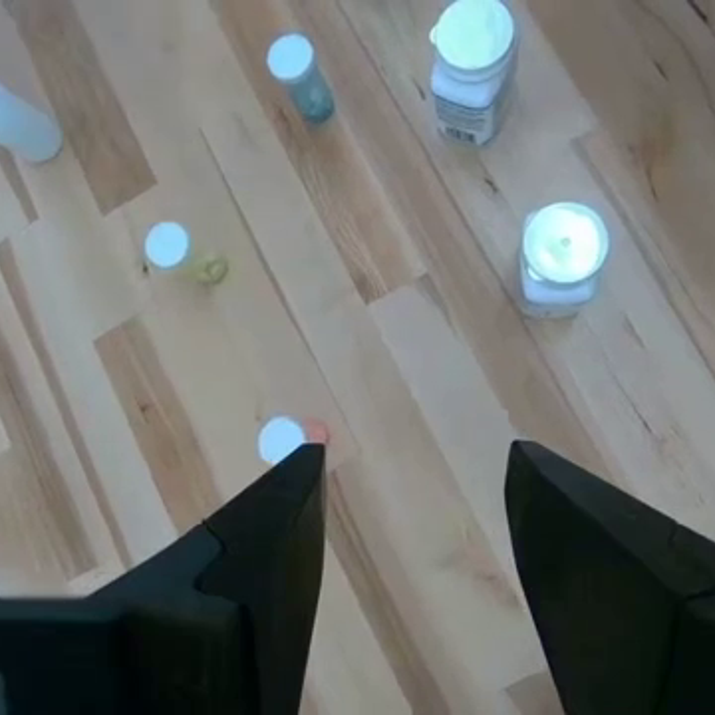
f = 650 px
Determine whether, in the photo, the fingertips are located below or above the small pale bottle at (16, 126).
below
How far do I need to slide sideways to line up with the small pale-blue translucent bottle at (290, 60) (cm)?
5.0 centimetres left
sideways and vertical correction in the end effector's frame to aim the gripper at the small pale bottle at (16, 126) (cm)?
23.8 centimetres left / 5.5 centimetres up
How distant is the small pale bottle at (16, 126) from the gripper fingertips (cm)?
43.0 centimetres
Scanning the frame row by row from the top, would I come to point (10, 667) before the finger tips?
no
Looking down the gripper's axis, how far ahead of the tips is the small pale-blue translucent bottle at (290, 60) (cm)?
30.2 centimetres
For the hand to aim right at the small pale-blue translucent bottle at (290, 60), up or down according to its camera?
up
